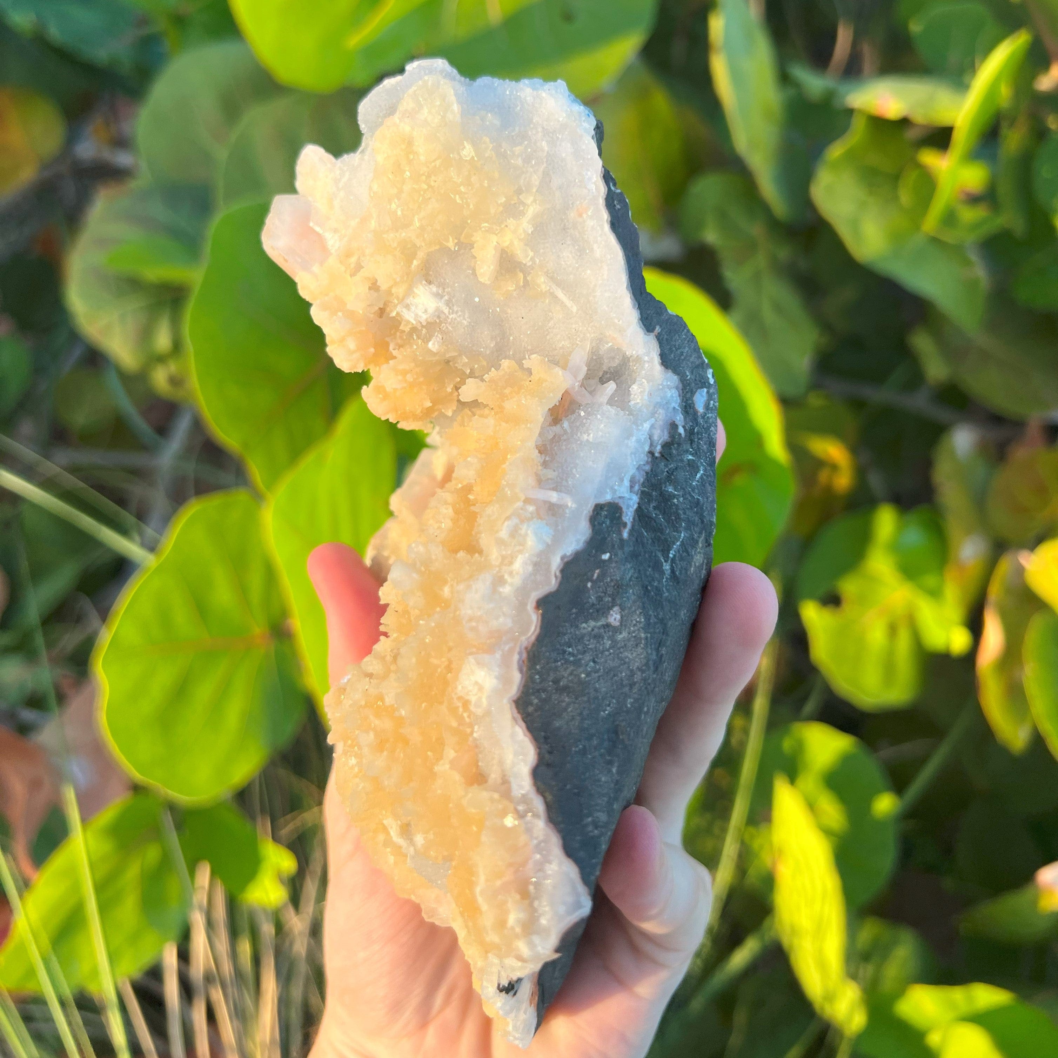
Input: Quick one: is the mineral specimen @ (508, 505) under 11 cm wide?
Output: Yes
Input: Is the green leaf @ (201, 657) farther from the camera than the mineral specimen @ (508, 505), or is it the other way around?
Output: The green leaf
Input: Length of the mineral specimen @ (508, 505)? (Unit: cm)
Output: ~19.0 cm
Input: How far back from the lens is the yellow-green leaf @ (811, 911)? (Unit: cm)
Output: ~33.7 cm
